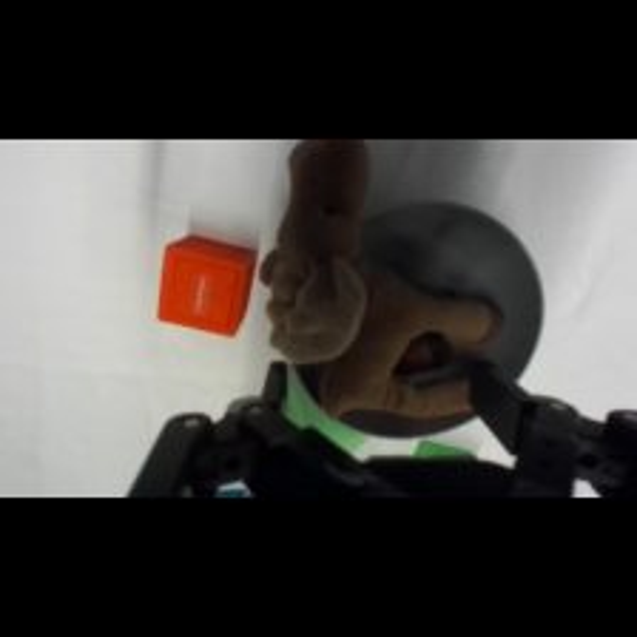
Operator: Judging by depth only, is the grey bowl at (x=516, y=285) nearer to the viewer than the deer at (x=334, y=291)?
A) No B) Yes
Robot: A
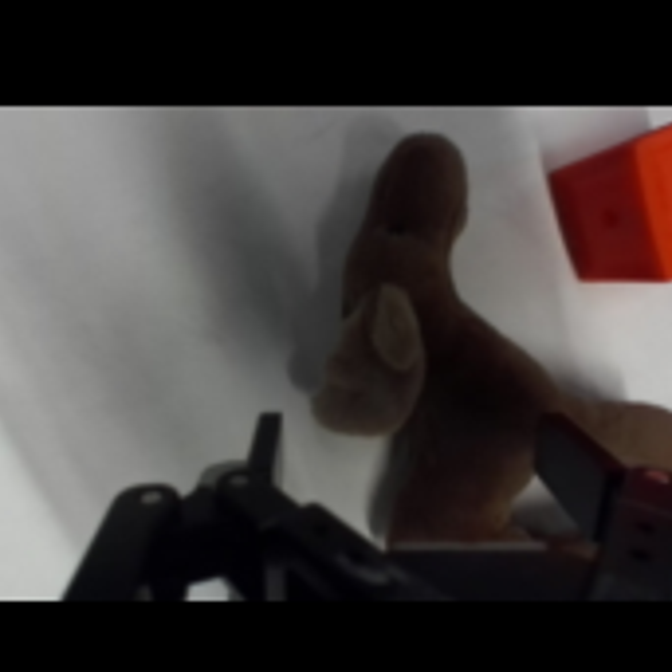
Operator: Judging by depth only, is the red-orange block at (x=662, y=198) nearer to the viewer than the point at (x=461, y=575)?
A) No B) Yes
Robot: A
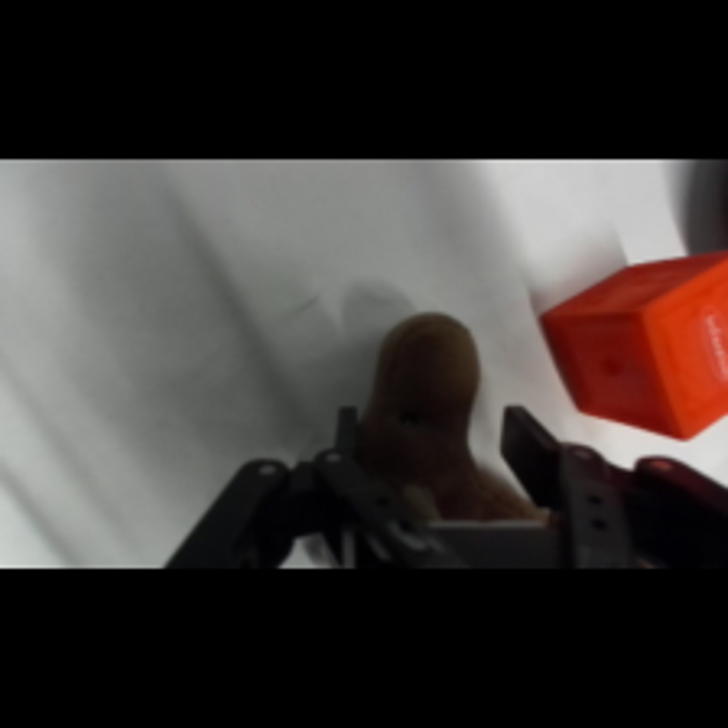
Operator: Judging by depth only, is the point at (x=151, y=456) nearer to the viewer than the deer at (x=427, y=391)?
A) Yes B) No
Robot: B
